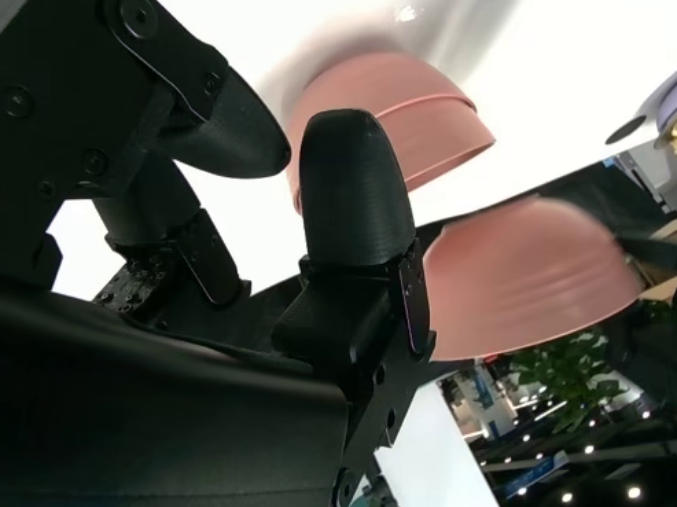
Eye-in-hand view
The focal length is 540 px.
- nearer to lens (the spot at pixel (635, 443) / the spot at pixel (455, 194)): the spot at pixel (455, 194)
- straight-line distance the spot at pixel (455, 194) to the spot at pixel (438, 436): 169.0 centimetres
- distance camera to the spot at pixel (463, 142): 27.6 centimetres
- the spot at pixel (463, 142) / the spot at pixel (609, 85) distance: 36.3 centimetres
- the spot at pixel (438, 436)-the spot at pixel (478, 191) closer to camera: the spot at pixel (478, 191)
- spatial distance the spot at pixel (478, 191) to the spot at pixel (449, 455): 167.5 centimetres
- far object the spot at pixel (609, 85) vs the spot at pixel (449, 455): the spot at pixel (449, 455)
